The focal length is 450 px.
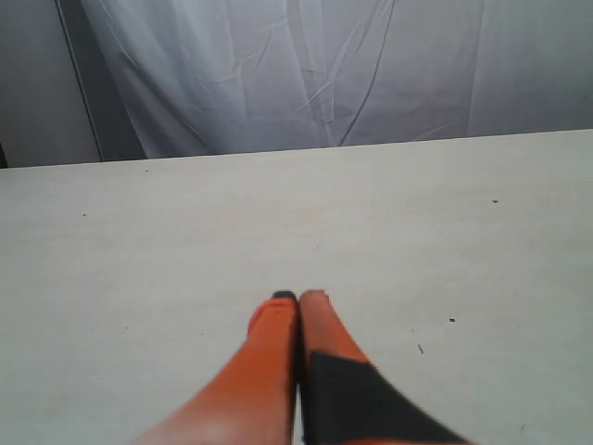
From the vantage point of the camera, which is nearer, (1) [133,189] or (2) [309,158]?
(1) [133,189]

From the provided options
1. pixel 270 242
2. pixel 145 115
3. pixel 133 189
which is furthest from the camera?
pixel 145 115

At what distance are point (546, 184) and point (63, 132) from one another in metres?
0.940

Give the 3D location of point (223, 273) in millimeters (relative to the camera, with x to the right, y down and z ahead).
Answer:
(-70, 71, 447)

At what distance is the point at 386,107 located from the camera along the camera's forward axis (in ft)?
2.752

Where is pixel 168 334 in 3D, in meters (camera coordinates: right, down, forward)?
(-0.105, 0.110, 0.381)

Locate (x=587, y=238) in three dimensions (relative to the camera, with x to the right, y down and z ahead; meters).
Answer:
(0.298, 0.037, 0.469)

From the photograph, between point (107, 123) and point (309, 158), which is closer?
point (309, 158)

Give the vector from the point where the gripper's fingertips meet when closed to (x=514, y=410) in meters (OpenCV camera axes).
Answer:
(0.143, 0.106, 0.185)

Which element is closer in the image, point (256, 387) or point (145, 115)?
point (256, 387)

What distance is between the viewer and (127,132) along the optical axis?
1.021 metres

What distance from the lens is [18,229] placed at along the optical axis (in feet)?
1.787

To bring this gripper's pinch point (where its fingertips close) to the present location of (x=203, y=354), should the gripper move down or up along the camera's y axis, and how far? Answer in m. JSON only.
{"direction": "down", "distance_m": 0.088}

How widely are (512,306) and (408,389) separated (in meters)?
0.132

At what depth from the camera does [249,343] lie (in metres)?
0.088

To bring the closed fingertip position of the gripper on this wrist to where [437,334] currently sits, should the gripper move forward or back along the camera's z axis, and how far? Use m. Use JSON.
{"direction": "forward", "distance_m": 0.246}

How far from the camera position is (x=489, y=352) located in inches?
13.66

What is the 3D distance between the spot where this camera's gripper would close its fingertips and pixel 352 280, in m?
0.316

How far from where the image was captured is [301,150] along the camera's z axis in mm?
710

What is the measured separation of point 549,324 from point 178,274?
33.0 cm

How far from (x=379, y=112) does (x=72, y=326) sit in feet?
2.069

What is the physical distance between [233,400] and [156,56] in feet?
2.794

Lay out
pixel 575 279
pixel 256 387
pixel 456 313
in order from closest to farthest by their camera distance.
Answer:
pixel 256 387 → pixel 456 313 → pixel 575 279

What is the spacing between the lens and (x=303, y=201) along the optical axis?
56.8 cm

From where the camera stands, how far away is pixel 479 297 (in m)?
0.400

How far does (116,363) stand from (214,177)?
329mm

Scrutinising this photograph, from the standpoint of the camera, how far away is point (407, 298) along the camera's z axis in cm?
40.3
